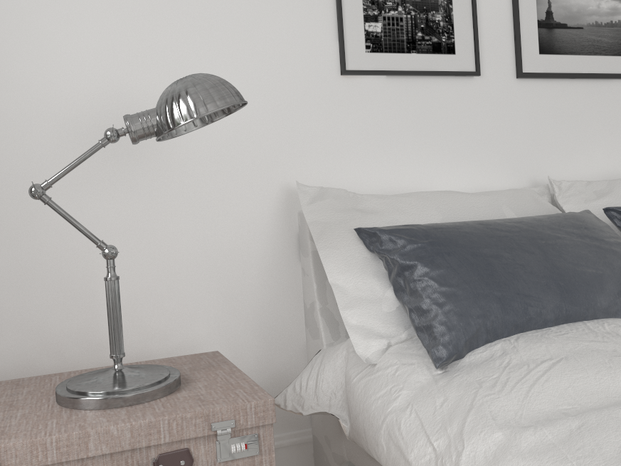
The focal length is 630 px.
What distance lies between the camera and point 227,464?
1245mm

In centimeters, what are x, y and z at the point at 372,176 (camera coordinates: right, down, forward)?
(21, -19, 215)

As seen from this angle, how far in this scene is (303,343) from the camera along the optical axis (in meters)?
2.06

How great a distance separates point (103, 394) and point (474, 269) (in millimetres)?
910

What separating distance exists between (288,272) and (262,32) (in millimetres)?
771

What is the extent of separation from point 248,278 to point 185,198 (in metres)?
0.32

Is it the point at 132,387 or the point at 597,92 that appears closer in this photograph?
the point at 132,387

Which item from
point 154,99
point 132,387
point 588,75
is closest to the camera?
point 132,387

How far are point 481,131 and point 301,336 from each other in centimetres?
99

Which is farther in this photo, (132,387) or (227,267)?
(227,267)

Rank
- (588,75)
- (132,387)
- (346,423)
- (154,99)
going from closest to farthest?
1. (132,387)
2. (346,423)
3. (154,99)
4. (588,75)

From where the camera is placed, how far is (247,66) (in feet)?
6.51

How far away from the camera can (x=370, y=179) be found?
214 cm

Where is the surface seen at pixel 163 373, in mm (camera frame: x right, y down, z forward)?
(-329, 313, 1401)

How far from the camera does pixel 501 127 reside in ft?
7.66

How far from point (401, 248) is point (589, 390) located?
0.57 m

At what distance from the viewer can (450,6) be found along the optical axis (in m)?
2.24

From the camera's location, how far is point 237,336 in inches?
78.0

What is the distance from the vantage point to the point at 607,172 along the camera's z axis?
99.2 inches

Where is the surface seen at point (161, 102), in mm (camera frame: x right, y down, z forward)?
(-328, -286, 1371)

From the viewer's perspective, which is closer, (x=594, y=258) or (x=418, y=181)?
(x=594, y=258)

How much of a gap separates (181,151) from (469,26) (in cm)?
114

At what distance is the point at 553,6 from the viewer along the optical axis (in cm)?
240
